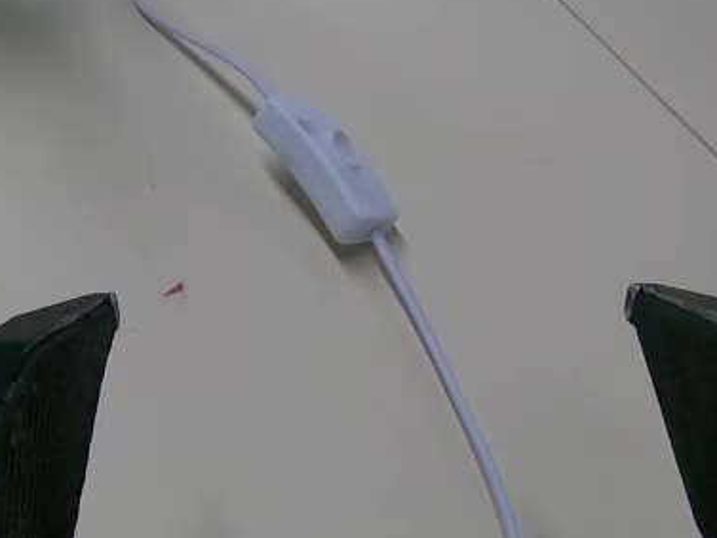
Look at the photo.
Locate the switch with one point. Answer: (324, 170)
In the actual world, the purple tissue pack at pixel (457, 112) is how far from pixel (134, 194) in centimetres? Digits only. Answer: not in view
